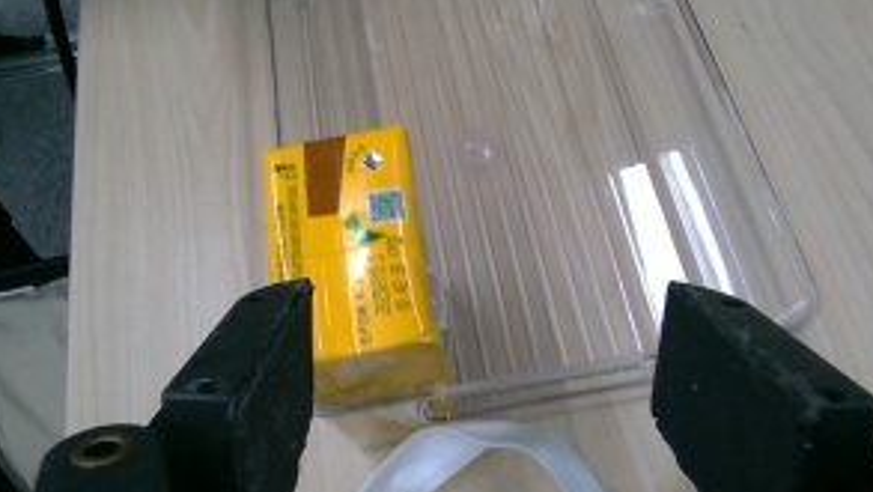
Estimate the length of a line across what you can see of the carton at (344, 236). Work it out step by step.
Real size: about 7.4 cm
Edge pixels: (327, 140), (374, 404)
Size in pixels = sqrt((374 - 327)^2 + (404 - 140)^2) = 268 px
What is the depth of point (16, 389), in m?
0.368
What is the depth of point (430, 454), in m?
0.233
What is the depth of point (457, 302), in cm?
27.8
